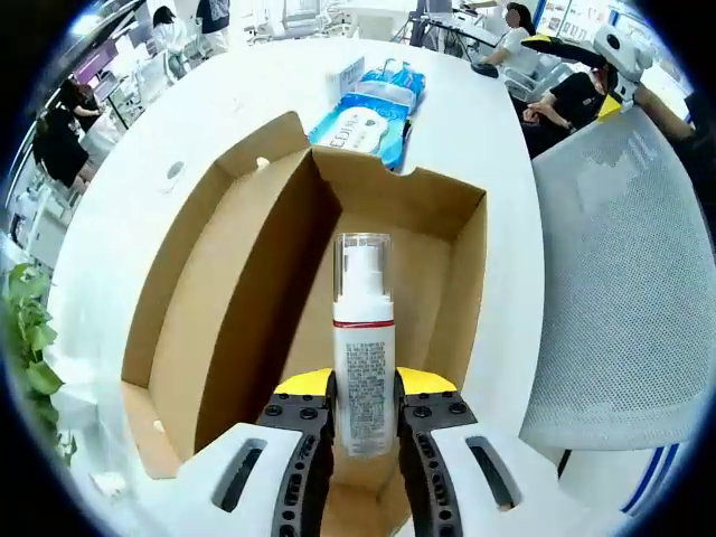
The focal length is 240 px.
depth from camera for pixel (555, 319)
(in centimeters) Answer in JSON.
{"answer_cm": 22.7}
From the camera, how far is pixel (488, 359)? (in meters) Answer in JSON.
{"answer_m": 0.211}
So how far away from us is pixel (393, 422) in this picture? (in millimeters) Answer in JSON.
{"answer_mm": 98}
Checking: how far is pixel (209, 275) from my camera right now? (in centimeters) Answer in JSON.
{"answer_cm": 16.4}
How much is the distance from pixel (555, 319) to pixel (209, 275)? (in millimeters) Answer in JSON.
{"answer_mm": 384}
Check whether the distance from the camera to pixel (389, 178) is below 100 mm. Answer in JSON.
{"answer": false}
